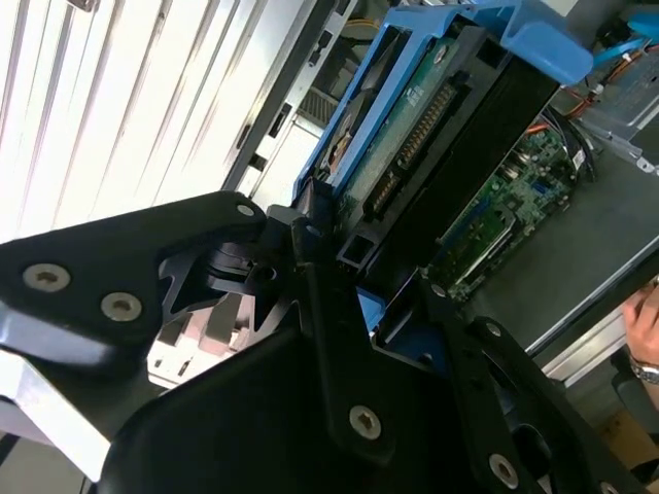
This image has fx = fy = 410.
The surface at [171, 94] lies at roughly 0.440 meters from the camera.
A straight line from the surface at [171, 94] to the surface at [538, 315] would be 0.457 meters long.
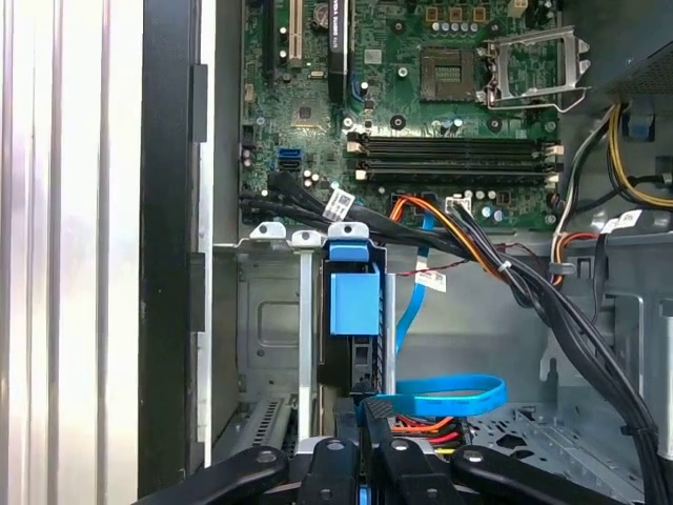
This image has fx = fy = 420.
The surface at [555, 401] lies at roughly 0.333 meters from the camera.
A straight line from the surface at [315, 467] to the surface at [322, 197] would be 0.238 meters long.
